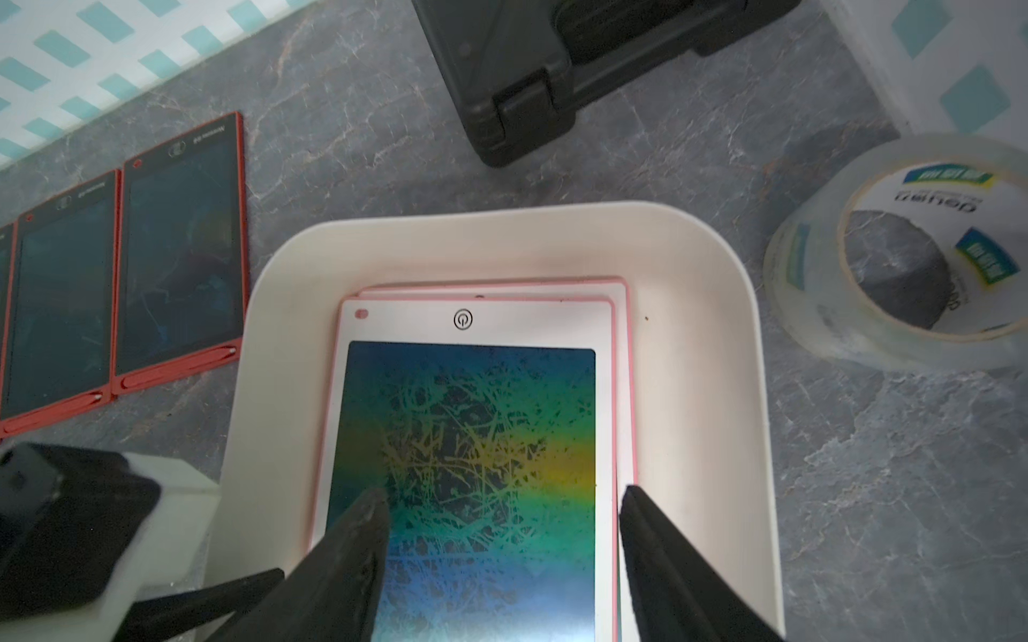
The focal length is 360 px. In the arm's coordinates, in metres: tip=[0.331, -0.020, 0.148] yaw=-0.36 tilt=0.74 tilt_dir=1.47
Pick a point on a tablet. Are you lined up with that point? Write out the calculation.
Tablet: at (469, 418)
Going straight down, the gripper lands at: (555, 458)
Offset right in the picture ≈ -0.054 m
Offset up in the picture ≈ 0.020 m
Picture right, in the arm's axes = (cos(yaw), sin(yaw)) = (cos(-0.36), sin(-0.36)) = (0.936, -0.352)
Picture up, in the arm's axes = (-sin(yaw), cos(yaw)) = (0.352, 0.936)
Move = offset right × picture right + offset up × picture up = -0.054 × (0.936, -0.352) + 0.020 × (0.352, 0.936) = (-0.044, 0.038) m
Target = tip + move = (0.331, -0.020) + (-0.044, 0.038) = (0.287, 0.018) m
Distance to move = √((-0.044)² + 0.038²) = 0.058 m
Lined up (within 0.02 m)? 0.058 ≥ 0.02, so no
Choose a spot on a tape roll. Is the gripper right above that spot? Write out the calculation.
Tape roll: at (894, 177)
Going straight down, the gripper lands at: (555, 458)
Offset right in the picture ≈ 0.174 m
Offset up in the picture ≈ 0.131 m
Picture right, in the arm's axes = (cos(yaw), sin(yaw)) = (cos(-0.36), sin(-0.36)) = (0.936, -0.352)
Picture up, in the arm's axes = (-sin(yaw), cos(yaw)) = (0.352, 0.936)
Move = offset right × picture right + offset up × picture up = 0.174 × (0.936, -0.352) + 0.131 × (0.352, 0.936) = (0.209, 0.061) m
Target = tip + move = (0.331, -0.020) + (0.209, 0.061) = (0.540, 0.041) m
Distance to move = √(0.209² + 0.061²) = 0.218 m
Lined up (within 0.02 m)? 0.218 ≥ 0.02, so no
